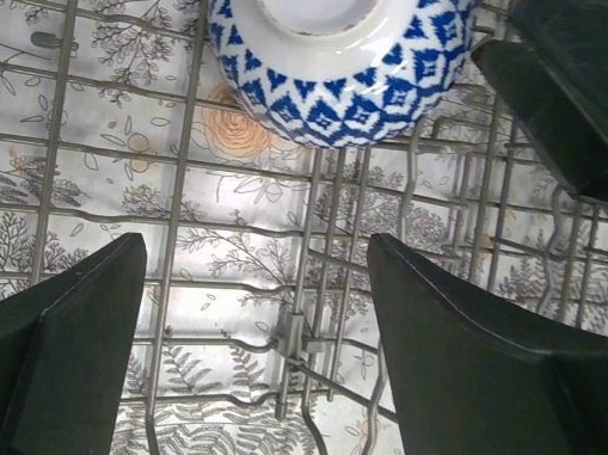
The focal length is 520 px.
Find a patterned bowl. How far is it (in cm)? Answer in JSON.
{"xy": [339, 6], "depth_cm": 17.6}
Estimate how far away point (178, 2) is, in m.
0.24
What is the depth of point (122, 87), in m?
0.22
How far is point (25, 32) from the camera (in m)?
0.22
